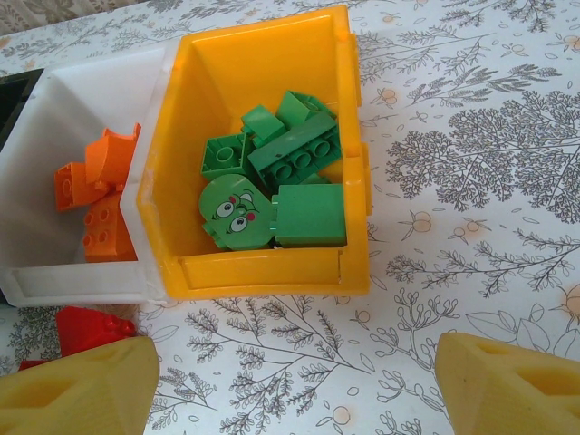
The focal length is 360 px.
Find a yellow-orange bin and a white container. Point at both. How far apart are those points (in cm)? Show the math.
Yellow-orange bin: pixel (232, 70), depth ≈ 26.1 cm
White container: pixel (115, 91), depth ≈ 28.6 cm
Difference across the image ≈ 10.0 cm
Depth difference = 28.6 − 26.1 = 2.5 cm
Total distance = √(difference across the image² + depth difference²) = √(10.0² + 2.5²) = 10.3 cm
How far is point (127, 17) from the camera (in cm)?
45.0
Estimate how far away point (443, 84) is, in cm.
28.0
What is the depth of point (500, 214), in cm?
22.1
